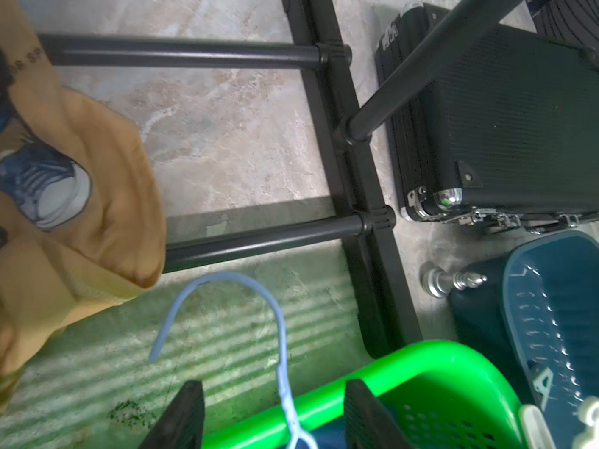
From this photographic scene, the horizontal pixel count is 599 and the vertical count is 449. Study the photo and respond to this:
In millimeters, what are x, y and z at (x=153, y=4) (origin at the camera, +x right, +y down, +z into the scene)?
(-140, -196, 261)

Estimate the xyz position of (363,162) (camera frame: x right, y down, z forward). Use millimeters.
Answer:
(56, -52, 264)

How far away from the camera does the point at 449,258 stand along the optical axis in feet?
1.07

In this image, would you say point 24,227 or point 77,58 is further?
point 77,58

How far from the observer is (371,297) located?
0.25 meters

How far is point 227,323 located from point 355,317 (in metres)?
0.12

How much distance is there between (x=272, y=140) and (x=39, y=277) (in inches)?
8.07

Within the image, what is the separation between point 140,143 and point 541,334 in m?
0.45

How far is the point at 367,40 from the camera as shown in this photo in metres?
0.35

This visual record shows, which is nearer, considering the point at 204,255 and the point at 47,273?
the point at 47,273

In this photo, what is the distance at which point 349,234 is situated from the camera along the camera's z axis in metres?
0.25

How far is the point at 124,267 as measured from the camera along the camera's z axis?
0.17 m

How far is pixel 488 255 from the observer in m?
0.35

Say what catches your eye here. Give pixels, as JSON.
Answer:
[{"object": "pale blue hanger", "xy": [281, 355]}]

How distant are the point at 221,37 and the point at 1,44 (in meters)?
0.18

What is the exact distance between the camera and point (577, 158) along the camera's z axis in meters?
0.34

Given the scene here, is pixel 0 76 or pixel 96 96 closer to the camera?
pixel 0 76

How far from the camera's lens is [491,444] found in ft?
0.64
